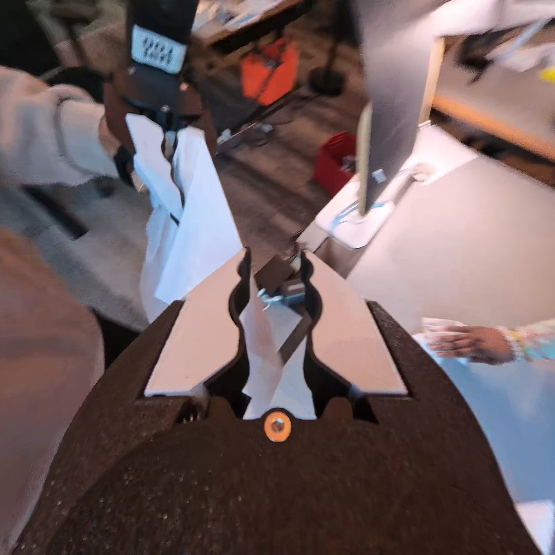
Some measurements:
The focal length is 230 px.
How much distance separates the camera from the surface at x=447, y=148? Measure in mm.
That's 894 mm.
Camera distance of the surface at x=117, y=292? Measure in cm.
Roughly 128.2 cm from the viewpoint.
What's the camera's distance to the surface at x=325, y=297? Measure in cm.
Roughly 9.7 cm.
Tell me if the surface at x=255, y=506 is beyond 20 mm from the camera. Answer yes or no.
yes
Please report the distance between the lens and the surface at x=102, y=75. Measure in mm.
It's 1382 mm away.
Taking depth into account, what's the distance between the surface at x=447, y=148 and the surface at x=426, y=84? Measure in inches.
They're about 20.5 in apart.
